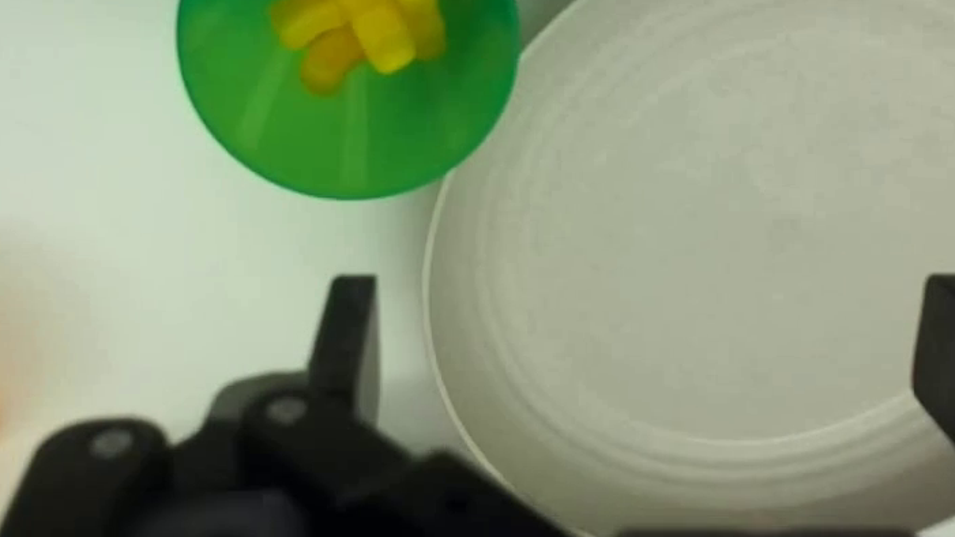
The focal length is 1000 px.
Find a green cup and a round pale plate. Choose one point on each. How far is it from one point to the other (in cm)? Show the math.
Green cup: at (364, 142), depth ≈ 26.4 cm
Round pale plate: at (878, 91), depth ≈ 31.8 cm
Gap across the image ≈ 16.0 cm
Depth gap = 31.8 - 26.4 = 5.4 cm
Total distance = √(gap across the image² + depth gap²) = √(16.0² + 5.4²) = 16.9 cm
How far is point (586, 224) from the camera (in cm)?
33.4
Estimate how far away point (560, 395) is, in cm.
36.3
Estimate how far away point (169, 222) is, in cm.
33.1
